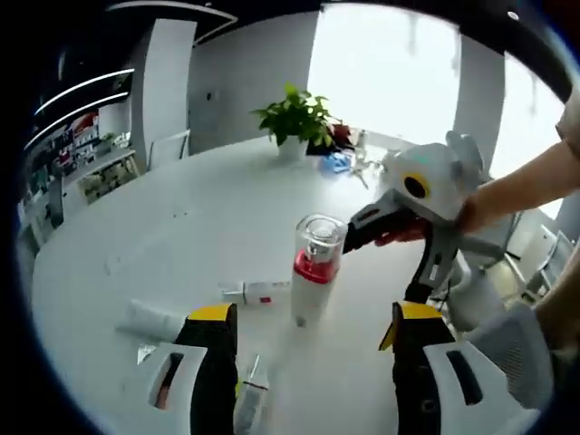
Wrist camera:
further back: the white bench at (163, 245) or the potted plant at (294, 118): the potted plant
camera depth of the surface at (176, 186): 56.8 cm
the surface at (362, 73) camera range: 158.2 cm
